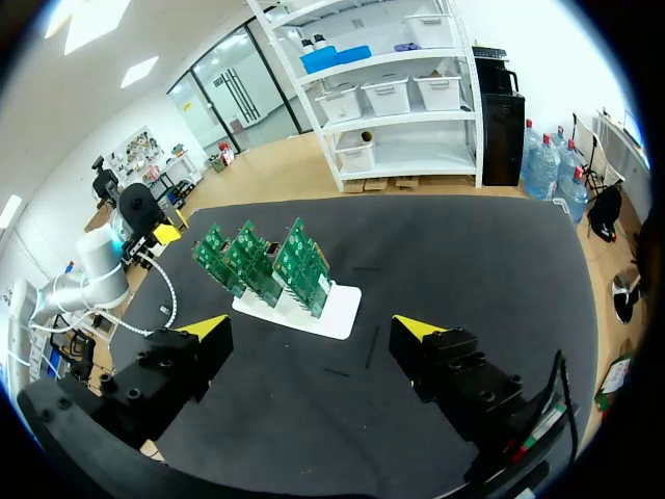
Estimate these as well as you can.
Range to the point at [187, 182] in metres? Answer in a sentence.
That's 3.689m.

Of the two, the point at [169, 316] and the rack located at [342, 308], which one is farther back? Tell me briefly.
the point at [169, 316]

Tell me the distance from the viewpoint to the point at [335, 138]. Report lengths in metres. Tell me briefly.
Around 1.650m.

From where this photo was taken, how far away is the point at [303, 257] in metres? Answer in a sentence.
It's roughly 0.234m from the lens.

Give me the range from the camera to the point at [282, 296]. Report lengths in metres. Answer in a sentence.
It's 0.347m away.

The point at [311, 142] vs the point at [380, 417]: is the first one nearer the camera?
No.

